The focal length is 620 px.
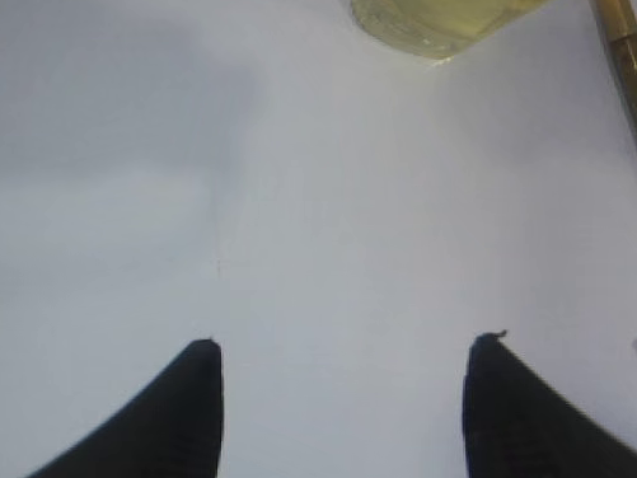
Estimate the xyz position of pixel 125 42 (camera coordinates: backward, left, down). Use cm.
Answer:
(-27.2, 8.4, -8.5)

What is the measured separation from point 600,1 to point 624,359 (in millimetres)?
174

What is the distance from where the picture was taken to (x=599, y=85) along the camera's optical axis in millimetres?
297

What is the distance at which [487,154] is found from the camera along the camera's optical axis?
295 millimetres

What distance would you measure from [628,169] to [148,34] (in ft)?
0.769

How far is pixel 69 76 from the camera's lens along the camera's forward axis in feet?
0.892

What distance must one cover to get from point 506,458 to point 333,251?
0.198 metres

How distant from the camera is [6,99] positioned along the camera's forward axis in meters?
0.270

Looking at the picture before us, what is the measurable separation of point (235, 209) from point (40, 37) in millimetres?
110

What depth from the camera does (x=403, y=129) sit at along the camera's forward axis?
0.289 meters

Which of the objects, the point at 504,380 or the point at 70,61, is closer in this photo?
the point at 504,380

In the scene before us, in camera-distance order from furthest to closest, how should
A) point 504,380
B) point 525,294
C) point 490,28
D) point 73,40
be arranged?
1. point 525,294
2. point 73,40
3. point 490,28
4. point 504,380

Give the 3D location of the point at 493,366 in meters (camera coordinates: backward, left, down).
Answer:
(-0.105, -0.029, 0.021)

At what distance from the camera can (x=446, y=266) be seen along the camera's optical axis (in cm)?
29.8

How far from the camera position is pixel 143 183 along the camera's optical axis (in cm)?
28.0

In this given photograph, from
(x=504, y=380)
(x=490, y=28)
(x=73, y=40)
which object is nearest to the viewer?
(x=504, y=380)

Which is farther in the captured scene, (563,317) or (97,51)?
(563,317)

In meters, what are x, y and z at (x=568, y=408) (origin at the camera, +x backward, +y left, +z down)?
(-0.093, -0.037, 0.025)

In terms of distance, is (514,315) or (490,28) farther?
(514,315)

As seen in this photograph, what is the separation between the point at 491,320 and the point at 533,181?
0.070 meters

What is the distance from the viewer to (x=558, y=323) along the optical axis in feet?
1.009

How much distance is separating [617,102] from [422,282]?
12.8 cm

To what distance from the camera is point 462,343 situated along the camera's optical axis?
303mm
